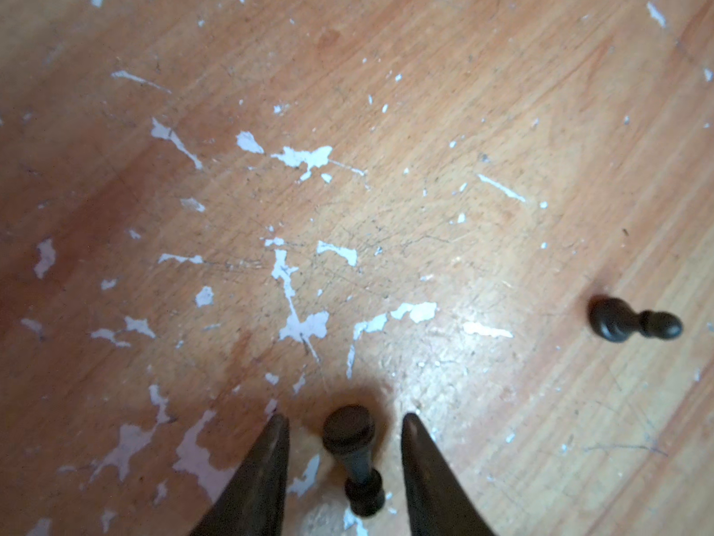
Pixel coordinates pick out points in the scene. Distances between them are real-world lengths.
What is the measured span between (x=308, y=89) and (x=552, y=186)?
0.101m

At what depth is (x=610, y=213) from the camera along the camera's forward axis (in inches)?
4.96

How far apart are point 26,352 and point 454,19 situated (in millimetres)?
183

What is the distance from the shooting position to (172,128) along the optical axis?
0.319 feet

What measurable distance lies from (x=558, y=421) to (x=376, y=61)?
14.4 cm

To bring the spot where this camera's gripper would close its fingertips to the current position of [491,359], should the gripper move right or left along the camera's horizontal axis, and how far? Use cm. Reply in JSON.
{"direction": "right", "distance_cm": 5.4}

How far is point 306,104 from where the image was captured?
0.105 m

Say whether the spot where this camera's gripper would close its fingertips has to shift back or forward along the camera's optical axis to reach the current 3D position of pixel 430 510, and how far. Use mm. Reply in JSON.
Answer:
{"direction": "back", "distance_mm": 30}

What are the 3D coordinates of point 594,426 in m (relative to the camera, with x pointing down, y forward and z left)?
(0.057, 0.122, -0.091)

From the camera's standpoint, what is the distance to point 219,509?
6.1cm

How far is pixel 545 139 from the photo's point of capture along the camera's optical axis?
0.399 feet

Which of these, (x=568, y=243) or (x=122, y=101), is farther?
(x=568, y=243)

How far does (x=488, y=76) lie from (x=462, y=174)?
39 mm

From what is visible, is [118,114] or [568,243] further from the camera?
[568,243]

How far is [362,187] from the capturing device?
0.355 feet

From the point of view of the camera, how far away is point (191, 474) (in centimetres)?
9.6

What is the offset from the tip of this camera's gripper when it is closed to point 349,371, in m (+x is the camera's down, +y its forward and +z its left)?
(-0.014, 0.009, -0.002)

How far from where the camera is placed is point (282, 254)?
0.337 ft

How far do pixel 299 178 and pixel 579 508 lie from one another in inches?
6.10

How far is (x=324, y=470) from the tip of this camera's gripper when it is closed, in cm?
1.9

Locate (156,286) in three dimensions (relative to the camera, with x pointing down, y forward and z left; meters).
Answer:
(0.006, 0.095, 0.066)

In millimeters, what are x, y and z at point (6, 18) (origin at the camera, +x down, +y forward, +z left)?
(-75, 89, 113)

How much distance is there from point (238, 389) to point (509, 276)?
0.105 m

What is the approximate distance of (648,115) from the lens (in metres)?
0.130

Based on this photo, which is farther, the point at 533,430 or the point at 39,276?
the point at 533,430
